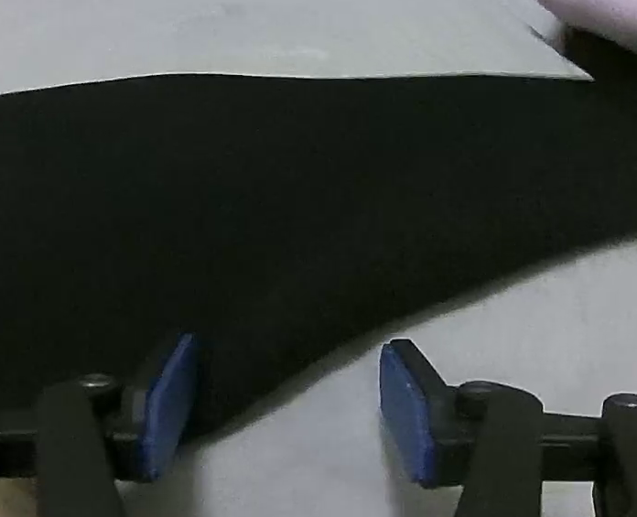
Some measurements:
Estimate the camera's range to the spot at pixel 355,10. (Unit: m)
0.332
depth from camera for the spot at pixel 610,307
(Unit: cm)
23.1
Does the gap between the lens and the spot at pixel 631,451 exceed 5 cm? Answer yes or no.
Yes.
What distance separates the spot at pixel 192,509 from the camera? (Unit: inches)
5.9
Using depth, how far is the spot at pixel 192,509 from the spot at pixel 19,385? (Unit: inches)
2.0
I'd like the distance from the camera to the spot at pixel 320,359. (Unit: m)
0.186
